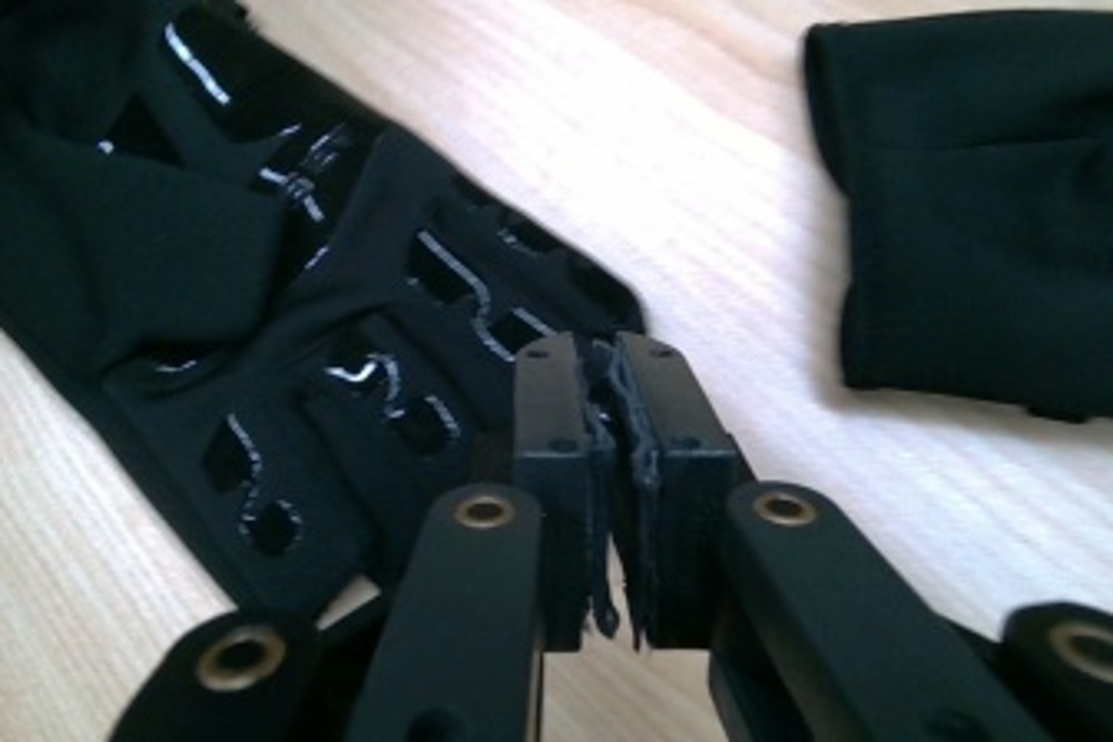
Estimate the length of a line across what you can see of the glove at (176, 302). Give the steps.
Physical size ≈ 9.1 cm
Opposite edges: (75, 407), (364, 110)
Size in the image = √((364 - 75)² + (407 - 110)²) = 414 px
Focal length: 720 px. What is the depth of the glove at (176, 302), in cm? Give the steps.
Distance = focal length · physical size / size in the image = 720 · 9.1 / 414 = 15.8 cm
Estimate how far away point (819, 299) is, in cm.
15.4
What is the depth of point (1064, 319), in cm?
13.5
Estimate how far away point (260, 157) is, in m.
0.164
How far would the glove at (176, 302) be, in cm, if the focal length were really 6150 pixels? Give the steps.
Distance = focal length · physical size / size in the image = 6150 · 9.1 / 414 = 135.2 cm
